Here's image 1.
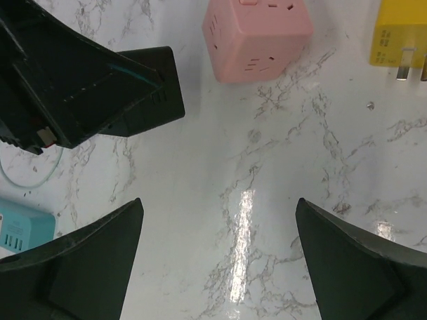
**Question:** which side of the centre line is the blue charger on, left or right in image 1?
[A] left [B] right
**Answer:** A

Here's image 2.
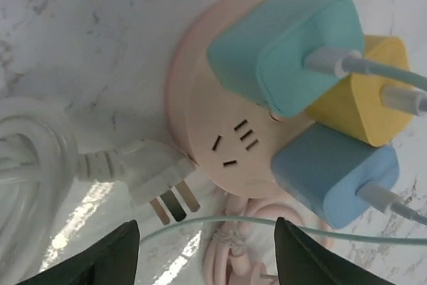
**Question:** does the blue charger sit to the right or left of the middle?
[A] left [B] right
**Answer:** B

